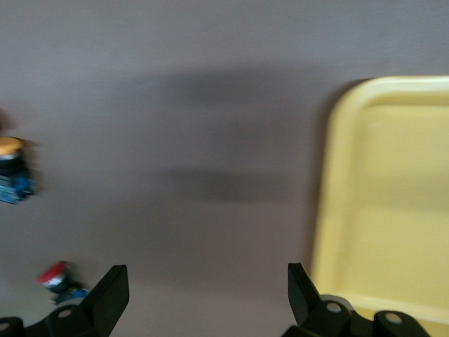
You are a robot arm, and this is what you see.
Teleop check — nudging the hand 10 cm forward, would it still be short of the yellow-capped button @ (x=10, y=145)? Yes.
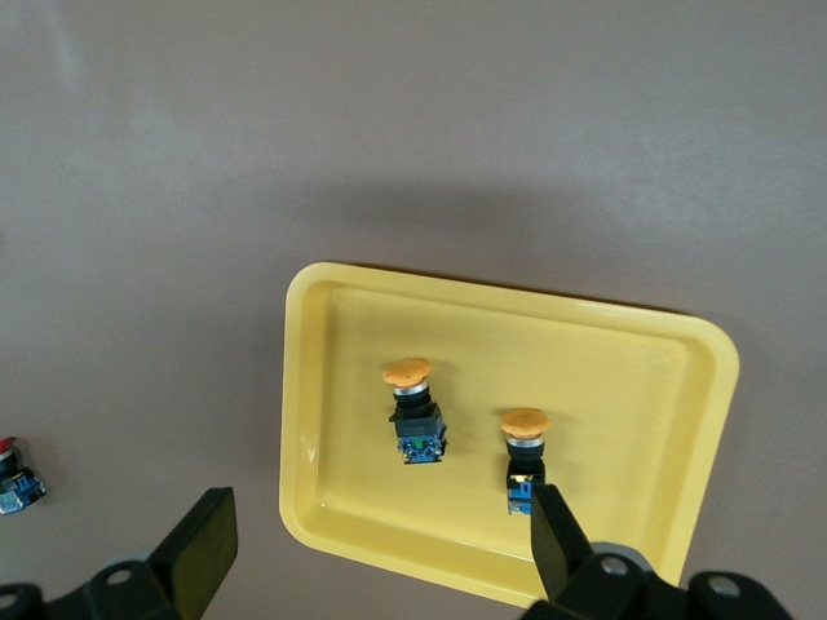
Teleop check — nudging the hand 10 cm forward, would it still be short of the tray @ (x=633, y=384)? Yes.
